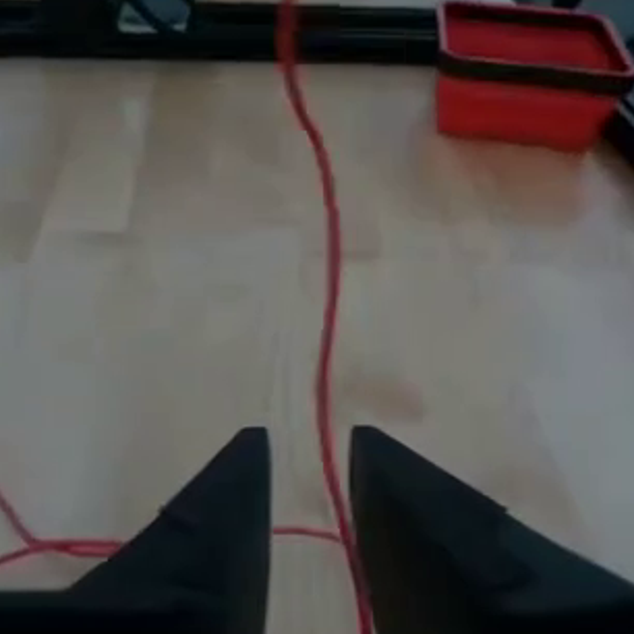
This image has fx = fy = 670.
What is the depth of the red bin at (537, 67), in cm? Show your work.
Actual size ≈ 10.9 cm
Opposite edges: (439, 67), (632, 86)
Size in the image = √((632 - 439)² + (86 - 67)²) = 194 px
Distance = focal length · actual size / size in the image = 670 · 10.9 / 194 = 37.6 cm
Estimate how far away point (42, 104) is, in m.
0.437
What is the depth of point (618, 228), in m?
0.355
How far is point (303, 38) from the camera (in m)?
0.494
